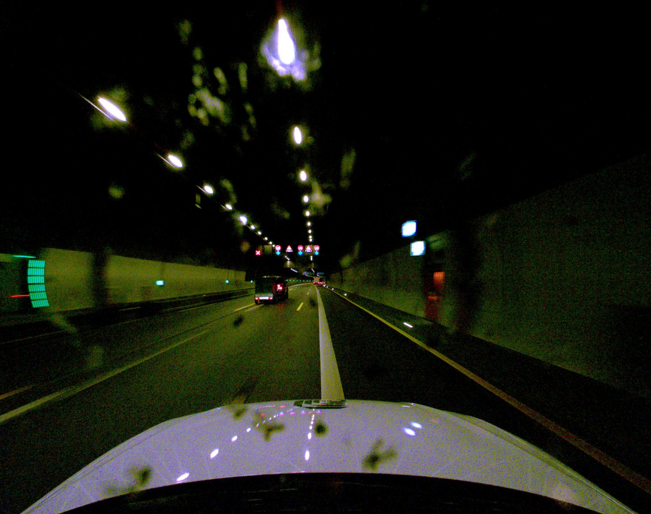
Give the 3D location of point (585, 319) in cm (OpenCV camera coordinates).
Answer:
(405, 98, 511)

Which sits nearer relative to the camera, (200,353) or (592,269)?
(592,269)

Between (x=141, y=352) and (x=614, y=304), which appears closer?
(x=614, y=304)

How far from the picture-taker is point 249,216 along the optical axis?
3164 centimetres

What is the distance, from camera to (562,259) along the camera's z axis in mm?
5667

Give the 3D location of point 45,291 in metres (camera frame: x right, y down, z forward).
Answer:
(-13.00, 1.58, 14.27)

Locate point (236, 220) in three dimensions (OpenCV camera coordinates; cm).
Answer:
(-894, -352, 3174)

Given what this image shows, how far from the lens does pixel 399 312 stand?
13.8 meters

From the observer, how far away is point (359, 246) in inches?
1019

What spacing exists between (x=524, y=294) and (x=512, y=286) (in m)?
0.41

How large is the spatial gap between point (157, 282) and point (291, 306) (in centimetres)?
1302

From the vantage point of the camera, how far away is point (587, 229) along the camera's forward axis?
16.8 feet

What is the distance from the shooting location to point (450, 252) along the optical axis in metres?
10.2

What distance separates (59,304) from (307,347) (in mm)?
14555

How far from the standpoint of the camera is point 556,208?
5.63 meters

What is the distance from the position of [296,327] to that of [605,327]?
734 cm

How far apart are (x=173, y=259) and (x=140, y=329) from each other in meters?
18.6

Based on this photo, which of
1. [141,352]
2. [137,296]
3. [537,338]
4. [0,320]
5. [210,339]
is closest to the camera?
[537,338]

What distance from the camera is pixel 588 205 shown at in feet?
16.5

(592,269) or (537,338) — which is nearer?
(592,269)

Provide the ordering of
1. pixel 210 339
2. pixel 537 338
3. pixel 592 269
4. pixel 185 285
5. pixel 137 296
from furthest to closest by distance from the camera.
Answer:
pixel 185 285 > pixel 137 296 > pixel 210 339 > pixel 537 338 > pixel 592 269

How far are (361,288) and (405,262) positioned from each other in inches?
589

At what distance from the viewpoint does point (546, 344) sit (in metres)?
5.77
